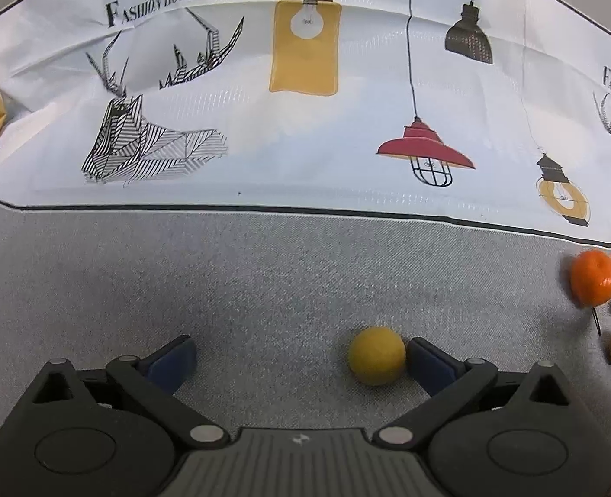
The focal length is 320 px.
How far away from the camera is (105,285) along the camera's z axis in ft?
0.534

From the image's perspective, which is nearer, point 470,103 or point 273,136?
point 273,136

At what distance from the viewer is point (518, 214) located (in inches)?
8.02

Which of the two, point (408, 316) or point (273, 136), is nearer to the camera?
point (408, 316)

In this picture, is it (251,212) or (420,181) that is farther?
(420,181)

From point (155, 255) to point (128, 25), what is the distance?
250 millimetres

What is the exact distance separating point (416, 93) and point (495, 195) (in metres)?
0.119

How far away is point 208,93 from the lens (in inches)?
9.85

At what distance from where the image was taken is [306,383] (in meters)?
0.141

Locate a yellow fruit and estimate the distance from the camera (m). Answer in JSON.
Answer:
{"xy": [377, 355], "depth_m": 0.134}

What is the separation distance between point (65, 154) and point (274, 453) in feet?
0.966

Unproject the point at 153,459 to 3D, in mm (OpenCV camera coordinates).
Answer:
(-29, 40, 47)

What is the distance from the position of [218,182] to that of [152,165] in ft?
0.194

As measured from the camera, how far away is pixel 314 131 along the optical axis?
0.771 feet

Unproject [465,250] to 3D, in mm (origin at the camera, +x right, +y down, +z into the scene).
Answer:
(100, 1, 185)

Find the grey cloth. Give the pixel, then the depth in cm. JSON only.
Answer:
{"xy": [269, 276], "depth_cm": 17.1}

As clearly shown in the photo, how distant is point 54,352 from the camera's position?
0.136 meters

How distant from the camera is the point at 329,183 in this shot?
0.685 feet

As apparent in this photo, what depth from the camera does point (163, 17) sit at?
22.2 cm
